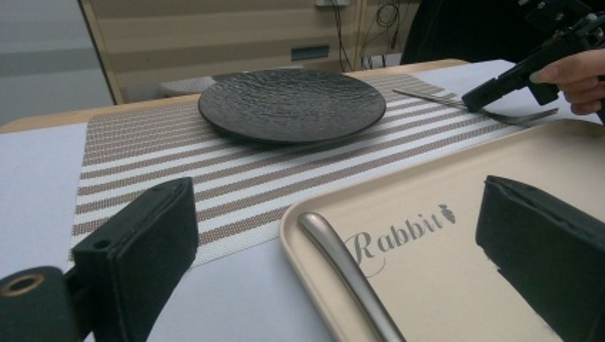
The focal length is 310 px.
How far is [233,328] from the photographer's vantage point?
153 mm

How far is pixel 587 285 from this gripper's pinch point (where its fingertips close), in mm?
71

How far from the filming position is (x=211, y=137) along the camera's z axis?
1.030 feet

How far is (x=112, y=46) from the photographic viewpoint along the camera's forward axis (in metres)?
1.14

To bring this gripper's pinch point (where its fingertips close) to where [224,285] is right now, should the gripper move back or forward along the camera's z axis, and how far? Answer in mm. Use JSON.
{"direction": "forward", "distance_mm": 61}

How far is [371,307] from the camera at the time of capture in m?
0.16

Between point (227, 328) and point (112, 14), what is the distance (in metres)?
1.30

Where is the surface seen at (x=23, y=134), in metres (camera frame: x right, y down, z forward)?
(-0.281, -0.036, 0.310)

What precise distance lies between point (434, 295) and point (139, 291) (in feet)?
0.51

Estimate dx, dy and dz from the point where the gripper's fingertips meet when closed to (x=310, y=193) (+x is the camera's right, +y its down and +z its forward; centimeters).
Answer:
(-0.4, 1.2, 13.1)

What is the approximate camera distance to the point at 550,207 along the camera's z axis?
72 mm

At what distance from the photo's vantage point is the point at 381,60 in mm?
1764

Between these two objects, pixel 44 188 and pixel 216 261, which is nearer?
pixel 216 261

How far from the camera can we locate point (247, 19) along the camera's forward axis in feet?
4.29

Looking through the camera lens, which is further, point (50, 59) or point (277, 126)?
point (50, 59)

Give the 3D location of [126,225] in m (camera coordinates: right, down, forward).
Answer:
(-0.036, 0.012, 0.063)

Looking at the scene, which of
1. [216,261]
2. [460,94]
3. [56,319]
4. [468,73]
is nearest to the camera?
[56,319]

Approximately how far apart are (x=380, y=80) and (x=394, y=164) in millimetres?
241

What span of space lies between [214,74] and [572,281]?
1.45 metres

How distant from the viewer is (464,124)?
354 millimetres

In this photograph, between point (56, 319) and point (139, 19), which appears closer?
point (56, 319)

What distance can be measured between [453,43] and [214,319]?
1.57m

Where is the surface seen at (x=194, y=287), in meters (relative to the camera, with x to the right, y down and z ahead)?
(-0.060, 0.065, 0.172)

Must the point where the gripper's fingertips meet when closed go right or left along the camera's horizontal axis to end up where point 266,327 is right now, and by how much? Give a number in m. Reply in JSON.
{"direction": "left", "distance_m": 0.029}

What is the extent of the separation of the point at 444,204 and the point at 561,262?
0.17 metres

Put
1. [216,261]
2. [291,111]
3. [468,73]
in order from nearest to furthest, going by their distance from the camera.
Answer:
[216,261]
[291,111]
[468,73]

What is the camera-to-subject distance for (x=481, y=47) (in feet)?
4.24
